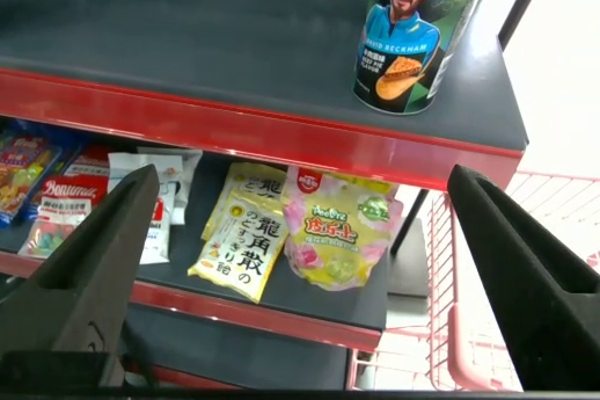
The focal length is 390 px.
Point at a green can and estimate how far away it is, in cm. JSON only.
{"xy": [421, 12], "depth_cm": 23.2}
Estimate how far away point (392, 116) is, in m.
0.29
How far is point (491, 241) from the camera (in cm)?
10.0
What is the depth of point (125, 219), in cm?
9.6
